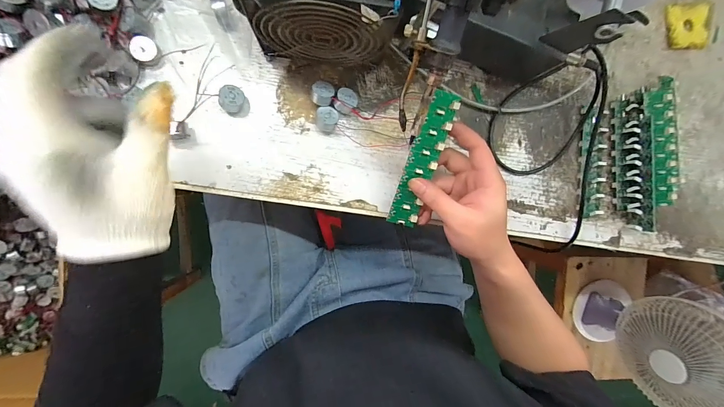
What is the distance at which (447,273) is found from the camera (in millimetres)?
493

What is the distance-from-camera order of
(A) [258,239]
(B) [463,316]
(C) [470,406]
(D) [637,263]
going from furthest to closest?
1. (D) [637,263]
2. (B) [463,316]
3. (A) [258,239]
4. (C) [470,406]

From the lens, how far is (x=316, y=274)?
0.45m

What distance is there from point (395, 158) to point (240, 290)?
0.27 metres

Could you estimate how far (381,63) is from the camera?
0.34 m

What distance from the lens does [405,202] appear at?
0.32m

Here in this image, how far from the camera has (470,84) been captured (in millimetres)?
354

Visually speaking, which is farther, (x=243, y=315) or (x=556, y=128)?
(x=243, y=315)

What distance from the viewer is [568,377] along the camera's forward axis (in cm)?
34.7

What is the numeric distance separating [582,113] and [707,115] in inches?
7.58

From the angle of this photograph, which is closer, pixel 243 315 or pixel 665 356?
pixel 243 315

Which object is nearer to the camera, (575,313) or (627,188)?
(627,188)

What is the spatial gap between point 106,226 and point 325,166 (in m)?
0.20

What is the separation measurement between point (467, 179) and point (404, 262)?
20.1 cm

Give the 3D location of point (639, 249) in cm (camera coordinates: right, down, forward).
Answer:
(35.3, 5.9, 39.0)

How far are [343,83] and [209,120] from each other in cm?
14.7

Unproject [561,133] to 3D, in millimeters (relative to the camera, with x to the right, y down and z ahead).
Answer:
(243, -86, 374)

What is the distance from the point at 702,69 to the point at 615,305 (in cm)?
53.1

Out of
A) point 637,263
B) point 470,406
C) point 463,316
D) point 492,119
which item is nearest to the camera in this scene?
point 470,406

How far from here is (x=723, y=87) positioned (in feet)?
1.28

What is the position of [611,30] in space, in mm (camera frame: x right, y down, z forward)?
(204, -141, 250)

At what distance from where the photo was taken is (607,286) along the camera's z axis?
2.307 ft

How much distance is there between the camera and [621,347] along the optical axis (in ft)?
1.99
